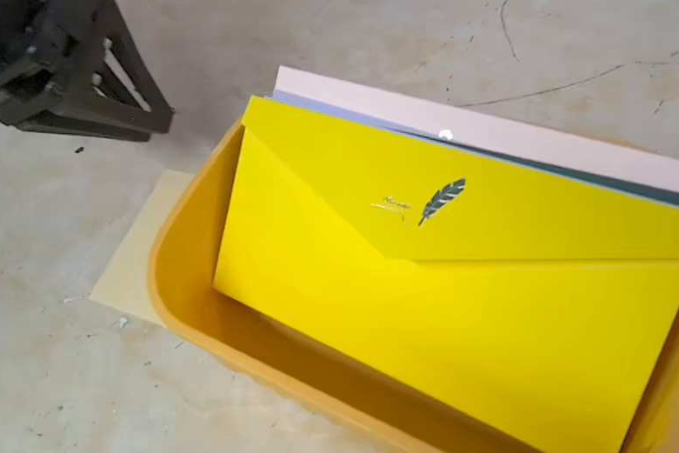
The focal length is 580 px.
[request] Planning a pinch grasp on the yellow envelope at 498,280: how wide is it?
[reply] 108 mm
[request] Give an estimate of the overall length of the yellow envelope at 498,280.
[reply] 217 mm
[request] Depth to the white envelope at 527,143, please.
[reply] 270 mm
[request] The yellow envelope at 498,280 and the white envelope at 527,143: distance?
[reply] 62 mm
